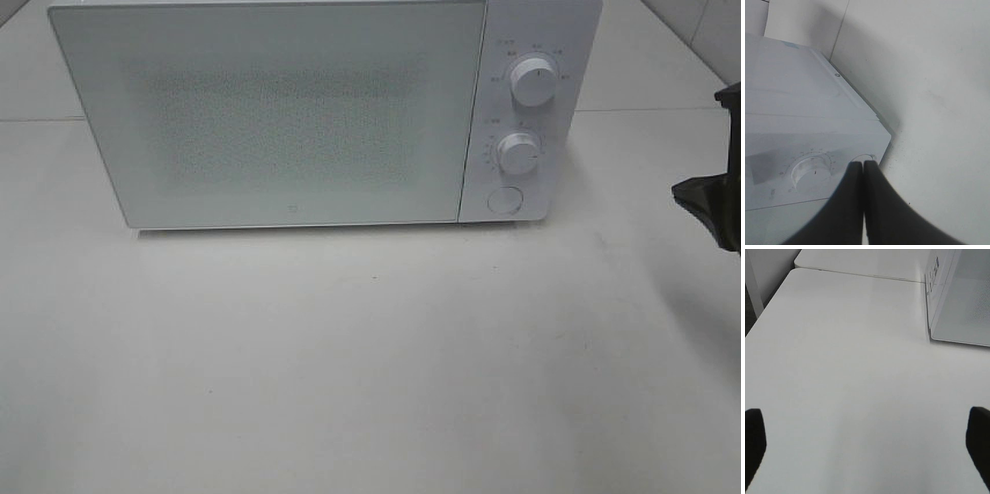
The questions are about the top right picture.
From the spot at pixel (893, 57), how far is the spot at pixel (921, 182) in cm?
~14.8 cm
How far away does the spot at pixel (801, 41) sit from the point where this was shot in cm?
~54.2 cm
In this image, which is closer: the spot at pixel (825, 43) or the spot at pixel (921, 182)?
The spot at pixel (921, 182)
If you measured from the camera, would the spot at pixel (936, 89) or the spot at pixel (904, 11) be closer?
The spot at pixel (936, 89)
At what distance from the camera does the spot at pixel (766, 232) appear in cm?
~28.3 cm
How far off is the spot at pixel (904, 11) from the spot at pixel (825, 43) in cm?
~19.7 cm
